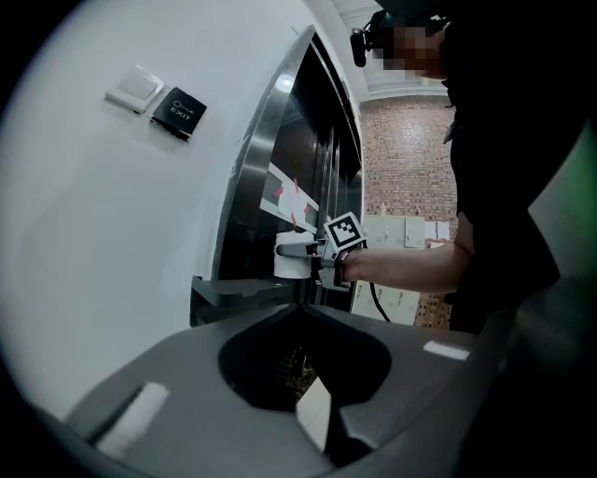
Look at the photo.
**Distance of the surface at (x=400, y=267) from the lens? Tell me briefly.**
That's 0.198 m.

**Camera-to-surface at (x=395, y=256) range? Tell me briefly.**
The depth is 0.208 m.

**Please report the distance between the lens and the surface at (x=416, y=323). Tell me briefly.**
Roughly 1.339 m.

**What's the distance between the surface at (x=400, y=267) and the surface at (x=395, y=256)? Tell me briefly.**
roughly 0.021 m

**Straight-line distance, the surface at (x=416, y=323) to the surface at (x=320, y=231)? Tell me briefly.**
The distance is about 2.049 m.

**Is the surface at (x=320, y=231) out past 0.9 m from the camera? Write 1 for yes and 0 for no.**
0

